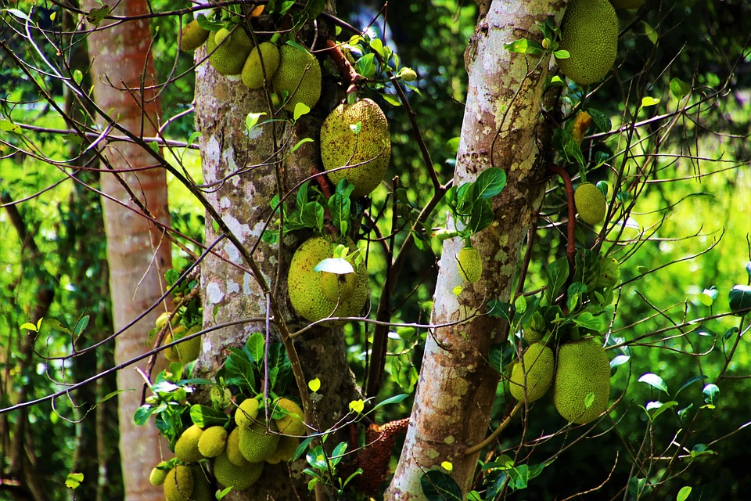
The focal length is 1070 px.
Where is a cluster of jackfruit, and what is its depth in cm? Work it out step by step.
Position in the image: (565, 378)
Edges: (512, 369), (609, 386)
Span in pixels = √((609 - 512)² + (386 - 369)²) = 98 px
Real span ≈ 31.3 cm
Distance from the camera = focal length × real span / span in pixels = 1070 × 31.3 / 98 = 341.7 cm
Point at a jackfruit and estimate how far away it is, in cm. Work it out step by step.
Position in the image: (356, 145)
Edges: (353, 103), (359, 196)
Span in pixels = √((359 - 353)² + (196 - 103)²) = 93 px
Real span ≈ 32.7 cm
Distance from the camera = focal length × real span / span in pixels = 1070 × 32.7 / 93 = 376.2 cm
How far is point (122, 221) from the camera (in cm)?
494.1
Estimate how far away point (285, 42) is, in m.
3.714
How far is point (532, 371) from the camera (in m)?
3.385
